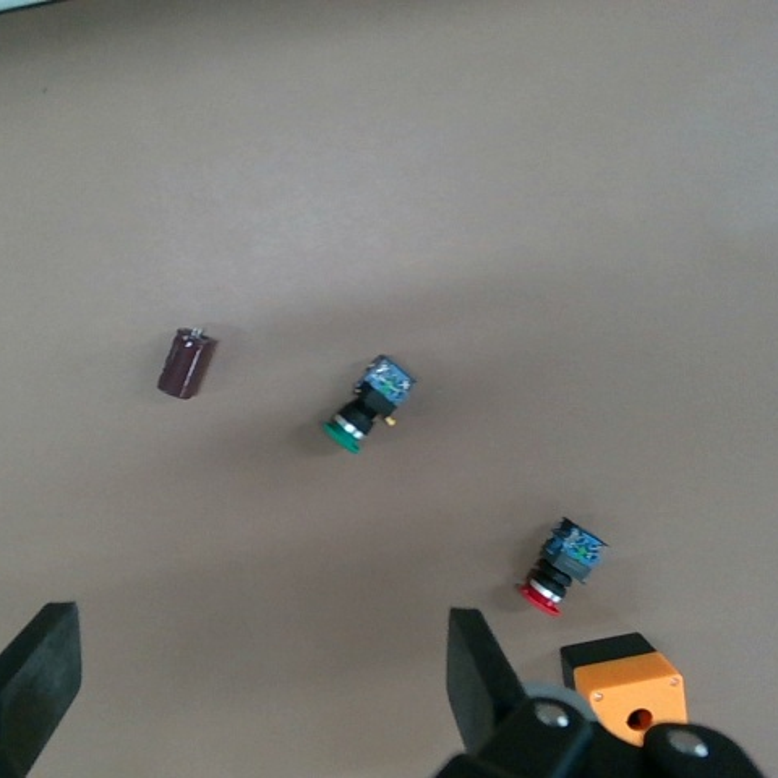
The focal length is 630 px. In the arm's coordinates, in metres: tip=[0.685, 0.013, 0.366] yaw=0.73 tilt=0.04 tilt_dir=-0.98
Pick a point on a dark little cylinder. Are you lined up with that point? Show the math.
Dark little cylinder: at (193, 347)
Where the gripper would land: (295, 396)
Gap right in the picture: about -0.079 m
Gap up in the picture: about 0.044 m
Picture right, in the arm's axes = (cos(yaw), sin(yaw)) = (cos(0.73), sin(0.73)) = (0.745, 0.667)
Picture up, in the arm's axes = (-sin(yaw), cos(yaw)) = (-0.667, 0.745)
Move = gap right * picture right + gap up * picture up = -0.079 * (0.745, 0.667) + 0.044 * (-0.667, 0.745) = (-0.088, -0.020) m
Target = tip + move = (0.685, 0.013) + (-0.088, -0.020) = (0.597, -0.007) m
Length of the move = sqrt((-0.088)^2 + (-0.020)^2) = 0.090 m
Lined up (within 0.02 m)? 0.090 >= 0.02, so no
